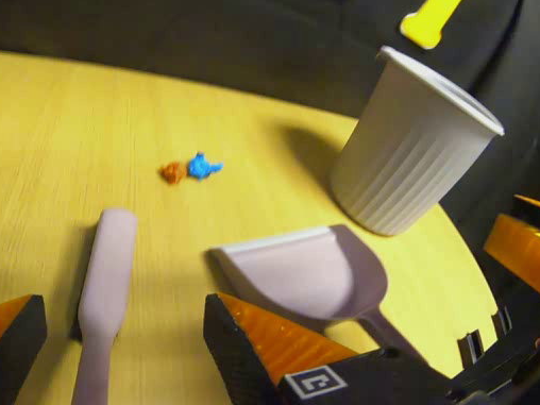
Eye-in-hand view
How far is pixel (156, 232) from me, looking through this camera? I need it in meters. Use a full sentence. The camera sees pixel (156, 232) at a depth of 0.346m.
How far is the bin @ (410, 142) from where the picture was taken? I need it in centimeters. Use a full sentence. The distance from the camera to the bin @ (410, 142) is 42.7cm.
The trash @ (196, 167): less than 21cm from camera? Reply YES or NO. NO
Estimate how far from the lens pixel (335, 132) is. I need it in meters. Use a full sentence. Pixel (335, 132) is at a depth of 0.763m.
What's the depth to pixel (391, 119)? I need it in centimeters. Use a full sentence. The estimated depth of pixel (391, 119) from the camera is 44.6cm.
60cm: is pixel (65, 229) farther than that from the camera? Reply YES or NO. NO
